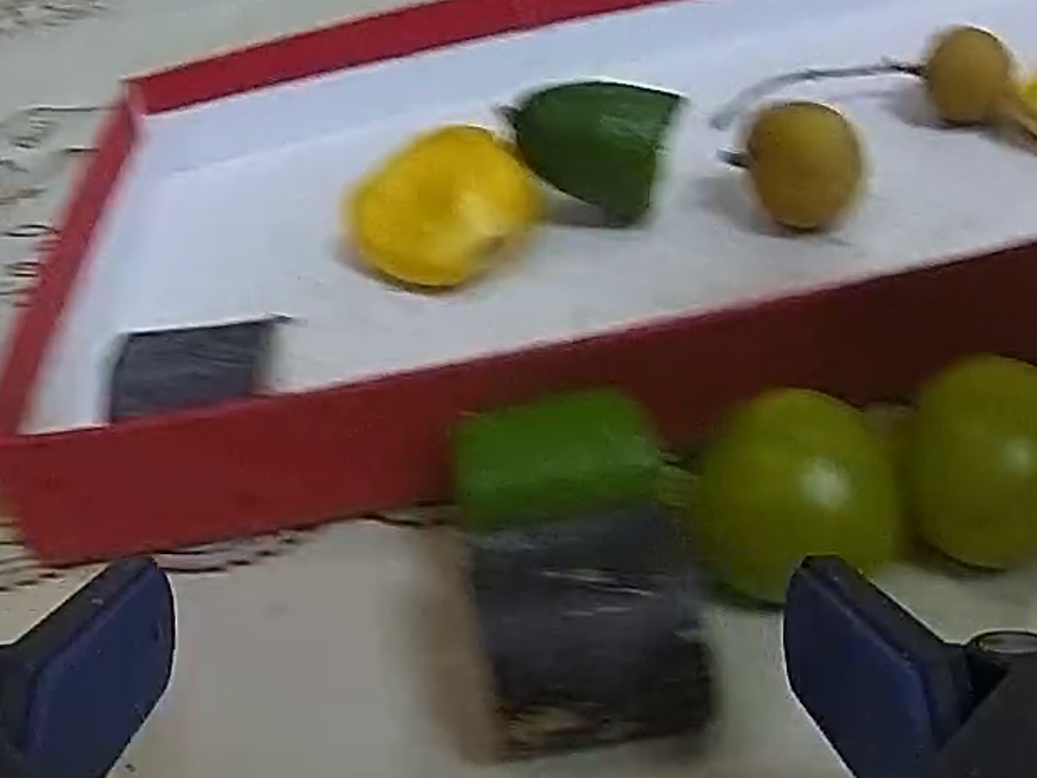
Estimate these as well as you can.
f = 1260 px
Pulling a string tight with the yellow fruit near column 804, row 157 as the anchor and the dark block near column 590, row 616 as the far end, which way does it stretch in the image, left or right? left
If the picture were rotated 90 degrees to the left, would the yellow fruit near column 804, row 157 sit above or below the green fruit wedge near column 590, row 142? above
